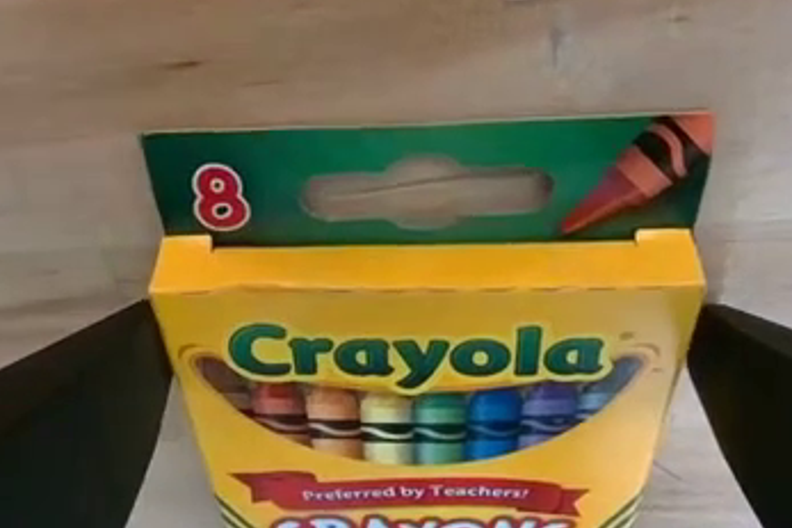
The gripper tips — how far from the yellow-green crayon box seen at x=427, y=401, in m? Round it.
0.01 metres

